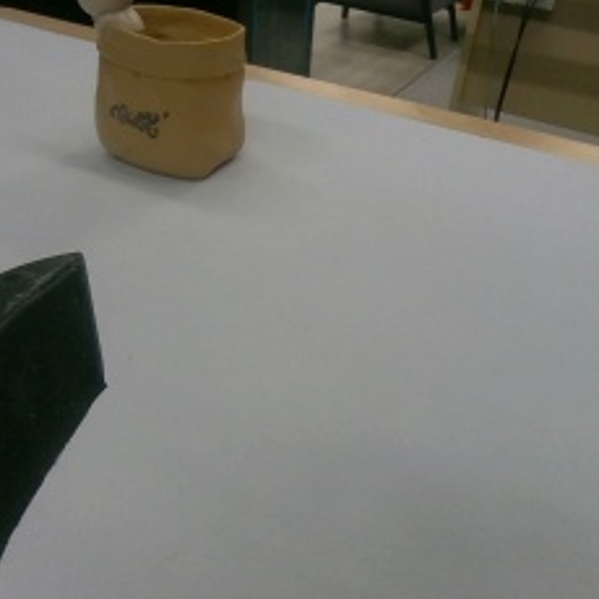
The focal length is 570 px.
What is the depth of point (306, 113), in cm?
43.2
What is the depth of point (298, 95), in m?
0.462
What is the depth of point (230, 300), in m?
0.245
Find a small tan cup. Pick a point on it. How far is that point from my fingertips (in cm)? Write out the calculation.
Where the fingertips would meet: pixel (382, 319), depth ≈ 11.2 cm
Small tan cup: pixel (170, 126), depth ≈ 30.5 cm
Forward = object depth − fingertip depth = 30.5 − 11.2 = 19.3 cm
Right of the fingertips ≈ -9.9 cm
Down from the fingertips ≈ -9.3 cm
Total distance = √(forward² + right² + down²) = √(19.3² + (-9.9)² + (-9.3)²) = 23.6 cm
